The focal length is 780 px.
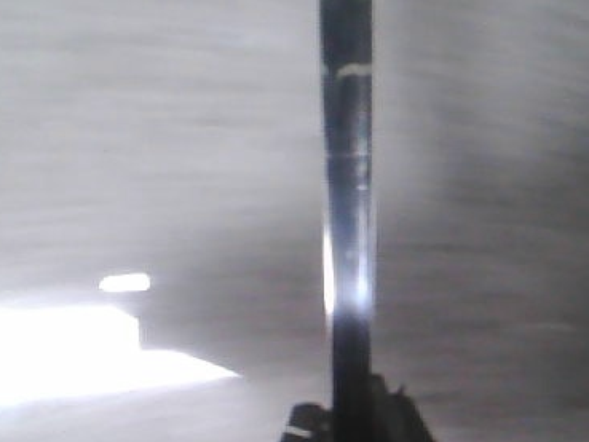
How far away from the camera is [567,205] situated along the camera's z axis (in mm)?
151

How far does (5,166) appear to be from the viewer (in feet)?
0.52

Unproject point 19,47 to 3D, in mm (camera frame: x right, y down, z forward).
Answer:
(-52, -33, 155)

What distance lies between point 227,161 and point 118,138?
0.070ft

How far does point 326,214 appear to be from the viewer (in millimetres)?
154

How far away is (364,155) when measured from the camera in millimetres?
97

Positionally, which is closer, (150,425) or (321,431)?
(321,431)

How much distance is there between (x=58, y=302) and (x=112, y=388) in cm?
2.1

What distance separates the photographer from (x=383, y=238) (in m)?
0.15

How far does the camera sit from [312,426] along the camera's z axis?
10.3 cm

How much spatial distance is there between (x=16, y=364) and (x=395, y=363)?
7.7 cm

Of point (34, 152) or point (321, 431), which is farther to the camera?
point (34, 152)

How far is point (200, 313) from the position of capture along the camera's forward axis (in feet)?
0.52

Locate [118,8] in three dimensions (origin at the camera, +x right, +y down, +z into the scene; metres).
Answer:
(-0.033, -0.040, 0.152)

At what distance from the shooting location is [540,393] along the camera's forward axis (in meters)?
0.16

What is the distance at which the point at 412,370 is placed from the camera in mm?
157

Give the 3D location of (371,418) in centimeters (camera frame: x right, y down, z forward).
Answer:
(1.0, 2.6, 10.4)

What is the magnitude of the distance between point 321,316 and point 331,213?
0.198ft

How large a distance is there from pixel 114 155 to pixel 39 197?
0.02 m

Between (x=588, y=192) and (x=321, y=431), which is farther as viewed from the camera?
(x=588, y=192)

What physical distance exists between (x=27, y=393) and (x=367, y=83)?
0.11m
